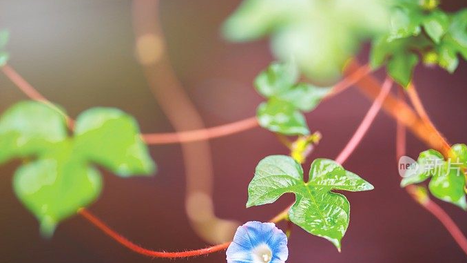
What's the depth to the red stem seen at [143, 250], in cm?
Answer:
31.0
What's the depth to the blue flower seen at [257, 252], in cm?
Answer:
28.9
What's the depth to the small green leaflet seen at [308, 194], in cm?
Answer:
28.5
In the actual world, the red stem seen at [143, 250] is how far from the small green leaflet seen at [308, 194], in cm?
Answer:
9.0
